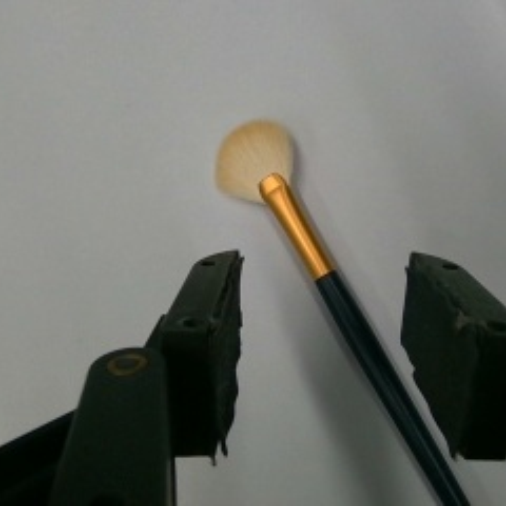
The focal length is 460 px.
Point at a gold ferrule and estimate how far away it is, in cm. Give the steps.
Pixel: (277, 195)
Edges: (266, 177), (326, 274)
Size in the image = sqrt((326 - 266)**2 + (274 - 177)**2) = 114 px
Real size ~ 3.5 cm
Distance = focal length * real size / size in the image = 460 * 3.5 / 114 = 14.1 cm
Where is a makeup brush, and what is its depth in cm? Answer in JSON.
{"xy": [254, 159], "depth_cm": 14.1}
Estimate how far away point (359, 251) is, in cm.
14.1
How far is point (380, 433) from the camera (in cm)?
12.9
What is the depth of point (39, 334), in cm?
14.6
